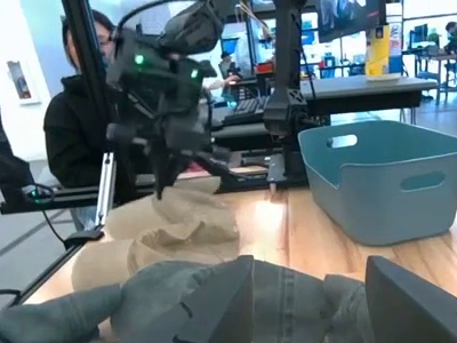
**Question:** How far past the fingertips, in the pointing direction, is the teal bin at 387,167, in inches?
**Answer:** Approximately 13.0 in.

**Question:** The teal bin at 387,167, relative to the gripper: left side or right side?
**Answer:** Right.

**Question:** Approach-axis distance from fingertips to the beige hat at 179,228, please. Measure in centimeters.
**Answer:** Approximately 35.1 cm.

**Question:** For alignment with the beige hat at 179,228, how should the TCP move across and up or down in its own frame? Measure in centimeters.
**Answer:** 14.3 cm left and 14.1 cm down.

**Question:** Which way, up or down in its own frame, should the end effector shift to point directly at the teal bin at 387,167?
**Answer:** Down.

